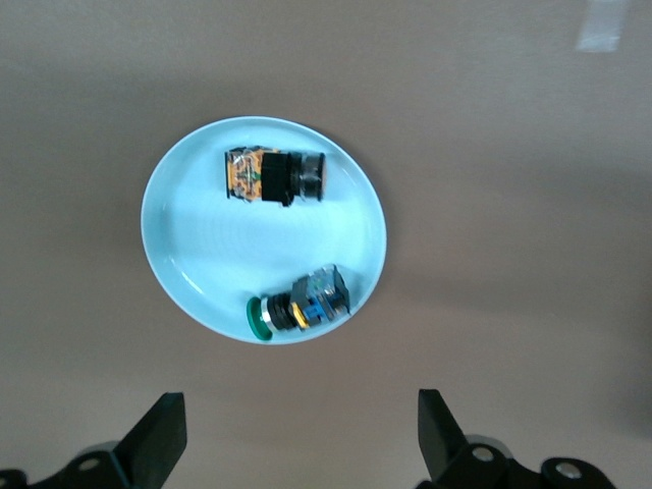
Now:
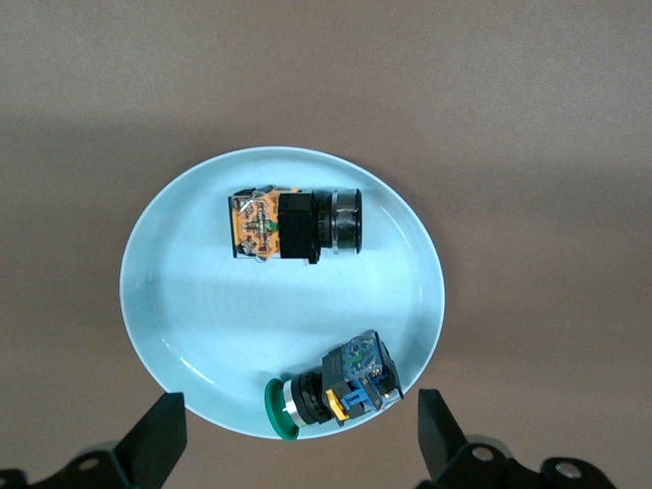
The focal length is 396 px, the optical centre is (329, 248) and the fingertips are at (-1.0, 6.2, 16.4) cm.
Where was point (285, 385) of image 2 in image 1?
[263, 301]
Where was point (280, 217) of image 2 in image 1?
[263, 170]
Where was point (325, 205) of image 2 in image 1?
[296, 163]
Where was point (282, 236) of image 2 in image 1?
[264, 185]
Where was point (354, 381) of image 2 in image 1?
[313, 298]
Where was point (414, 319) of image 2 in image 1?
[363, 257]
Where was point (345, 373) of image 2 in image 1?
[307, 292]
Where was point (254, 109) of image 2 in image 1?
[248, 86]
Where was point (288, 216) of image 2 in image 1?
[268, 170]
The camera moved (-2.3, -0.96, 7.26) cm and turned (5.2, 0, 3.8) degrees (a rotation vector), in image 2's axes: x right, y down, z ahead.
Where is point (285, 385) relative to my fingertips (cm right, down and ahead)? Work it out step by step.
Same point in image 1: (263, 301)
Lens distortion: small
With the camera's turn undone = (263, 301) rotated by (-5.2, 0, -3.8) degrees = (267, 342)
Parallax in y = 342 − 385 = -43 px
Pixels from centre = 342 − 248 = 94 px
Depth = (focal length × move down − pixels from centre × move ahead) ÷ parallax = (396 × (-0.96) − 94 × 7.26) ÷ (-43) = (-380.16 − 682.44) ÷ (-43) = -1062.6 ÷ (-43) = 24.7 cm
Right of the camera = (x − centre x) × depth ÷ focal length = (285 − 329) × 24.7 ÷ 396 = -2.7 cm
Down from the camera = (y − centre y) × depth ÷ focal length = (385 − 248) × 24.7 ÷ 396 = 8.5 cm
From the fingertips = (right, down, depth) − fingertips = (-2.7, 8.5, 24.7) − (-1.0, 6.2, 16.4) = (-1.7, 2.3, 8.3) cm
Between the fingers? no
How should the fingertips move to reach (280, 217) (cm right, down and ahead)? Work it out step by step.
Same point in image 1: (263, 170)
Lens distortion: small
With the camera's turn undone = (263, 170) rotated by (-5.2, 0, -3.8) degrees = (260, 211)
Parallax in x = 260 − 280 = -20 px
Pixels from centre = 260 − 329 = -69 px
Depth = (focal length × move right − pixels from centre × move ahead) ÷ parallax = (396 × (-2.3) − (-69) × 7.26) ÷ (-20) = (-910.8 − (-500.94)) ÷ (-20) = -409.86 ÷ (-20) = 20.5 cm
Right of the camera = (x − centre x) × depth ÷ focal length = (280 − 329) × 20.5 ÷ 396 = -2.5 cm
Down from the camera = (y − centre y) × depth ÷ focal length = (217 − 248) × 20.5 ÷ 396 = -1.6 cm
From the fingertips = (right, down, depth) − fingertips = (-2.5, -1.6, 20.5) − (-1.0, 6.2, 16.4) = (-1.5, -7.8, 4.1) cm
Between the fingers? no
